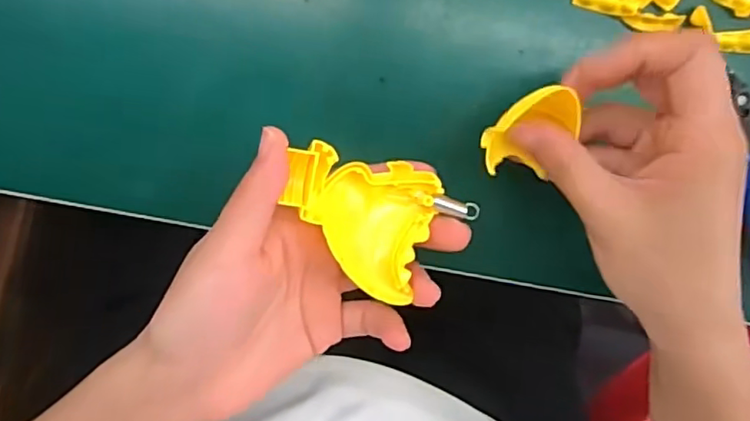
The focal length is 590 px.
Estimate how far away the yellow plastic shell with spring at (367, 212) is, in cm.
25.1
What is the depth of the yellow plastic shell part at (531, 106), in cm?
24.8
